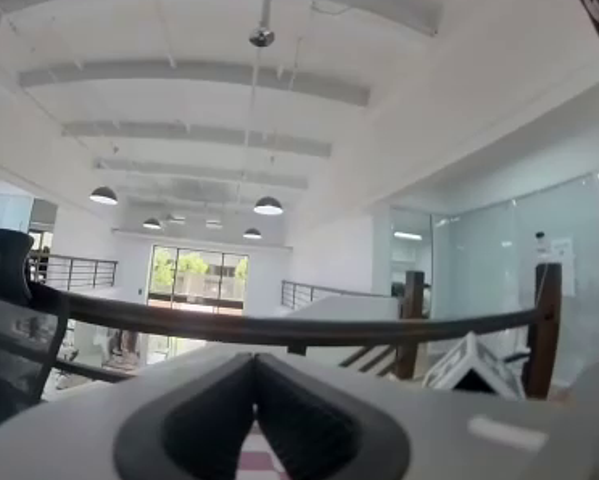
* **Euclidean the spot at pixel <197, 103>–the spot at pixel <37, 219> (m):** 4.09
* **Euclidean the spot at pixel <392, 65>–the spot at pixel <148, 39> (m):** 2.95
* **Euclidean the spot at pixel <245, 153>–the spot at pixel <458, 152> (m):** 3.24
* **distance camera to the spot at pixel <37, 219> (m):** 3.16
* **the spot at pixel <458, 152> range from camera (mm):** 1991
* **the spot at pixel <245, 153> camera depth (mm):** 4078
